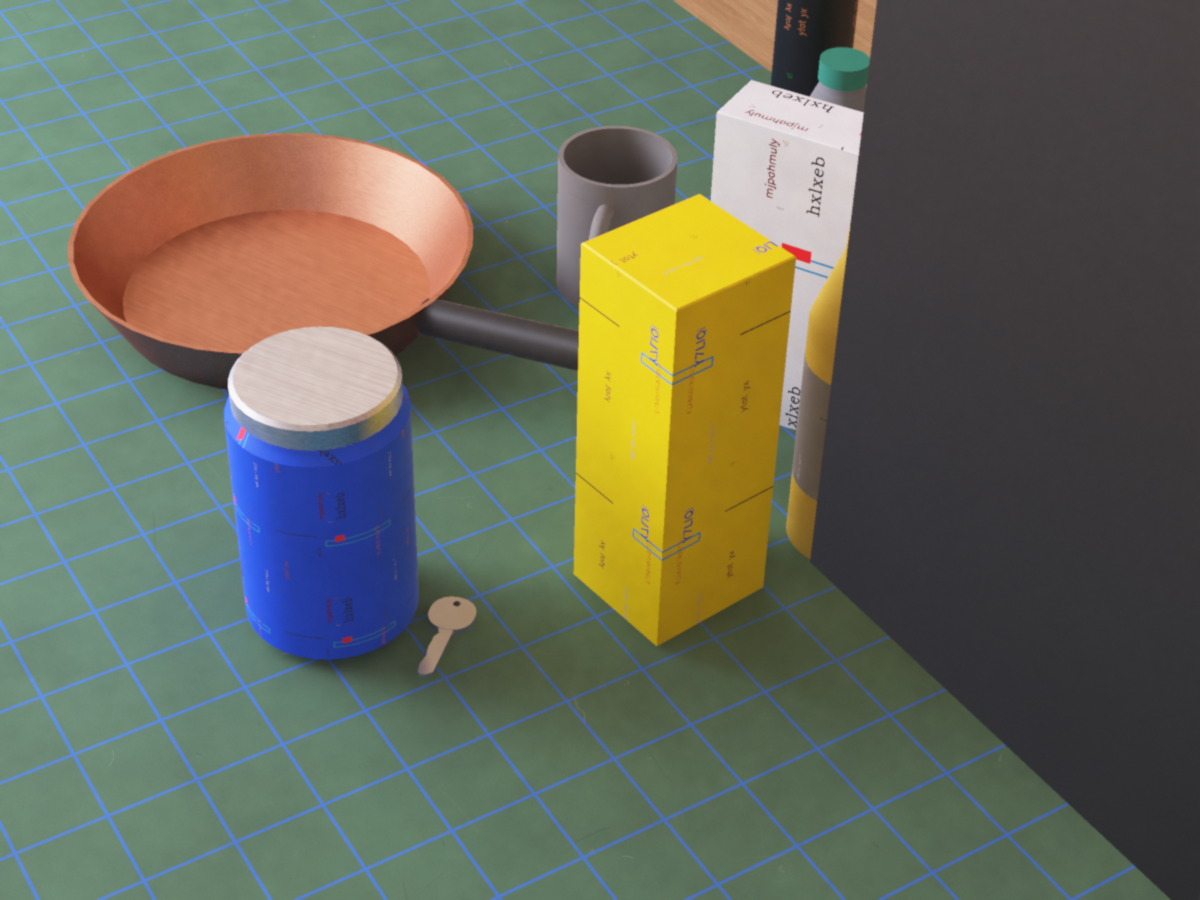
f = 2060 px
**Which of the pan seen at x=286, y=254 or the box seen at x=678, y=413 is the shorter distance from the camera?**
the box

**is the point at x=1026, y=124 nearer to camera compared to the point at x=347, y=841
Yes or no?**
yes

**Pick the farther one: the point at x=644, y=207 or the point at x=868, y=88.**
the point at x=644, y=207

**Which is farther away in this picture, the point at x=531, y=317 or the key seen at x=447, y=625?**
the point at x=531, y=317

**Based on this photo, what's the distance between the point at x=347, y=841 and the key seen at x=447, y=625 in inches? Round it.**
approx. 6 in

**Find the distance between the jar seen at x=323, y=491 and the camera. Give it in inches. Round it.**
approx. 37 in

